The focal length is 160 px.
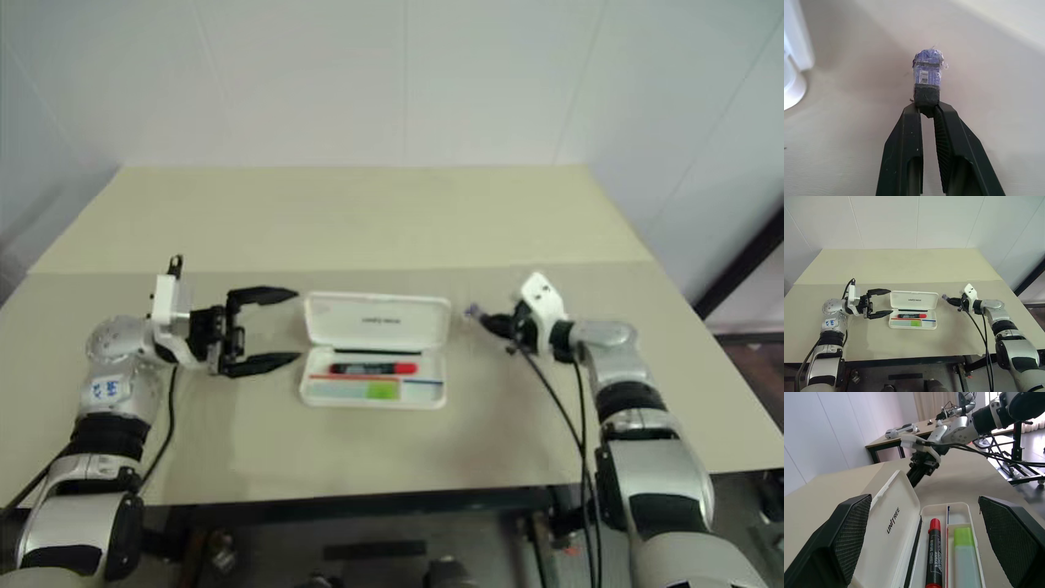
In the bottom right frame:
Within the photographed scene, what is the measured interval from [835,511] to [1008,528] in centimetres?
7.7

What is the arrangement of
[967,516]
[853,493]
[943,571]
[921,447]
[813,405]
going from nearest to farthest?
[943,571], [967,516], [921,447], [853,493], [813,405]

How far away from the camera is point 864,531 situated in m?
0.09

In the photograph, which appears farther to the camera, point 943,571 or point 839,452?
point 839,452

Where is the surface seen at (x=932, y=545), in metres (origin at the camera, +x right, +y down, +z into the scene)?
(0.024, 0.075, 0.221)

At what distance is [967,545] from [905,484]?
148 mm

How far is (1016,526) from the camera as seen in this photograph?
6.5 centimetres

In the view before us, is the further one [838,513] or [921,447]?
[921,447]

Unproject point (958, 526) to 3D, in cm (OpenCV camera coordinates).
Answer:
(6.8, 5.6, 25.1)

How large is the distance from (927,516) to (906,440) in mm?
164

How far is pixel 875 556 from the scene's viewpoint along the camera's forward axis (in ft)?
0.56

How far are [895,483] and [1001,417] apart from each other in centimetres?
24.3

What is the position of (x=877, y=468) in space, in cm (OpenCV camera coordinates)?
(-17.1, -10.2, 73.6)

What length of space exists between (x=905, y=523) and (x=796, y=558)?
0.693 feet

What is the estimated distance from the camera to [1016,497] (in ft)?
0.95

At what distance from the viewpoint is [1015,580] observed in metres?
0.07

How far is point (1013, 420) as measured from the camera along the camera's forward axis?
1.008 feet

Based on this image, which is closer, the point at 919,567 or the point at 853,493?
the point at 919,567

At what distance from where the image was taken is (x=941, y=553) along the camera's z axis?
21.8 centimetres

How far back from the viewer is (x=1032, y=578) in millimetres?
59

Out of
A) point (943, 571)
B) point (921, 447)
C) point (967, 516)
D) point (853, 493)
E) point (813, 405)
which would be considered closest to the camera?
point (943, 571)

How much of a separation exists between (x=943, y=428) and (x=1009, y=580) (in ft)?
1.23

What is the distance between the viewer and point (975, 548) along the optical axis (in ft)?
0.68
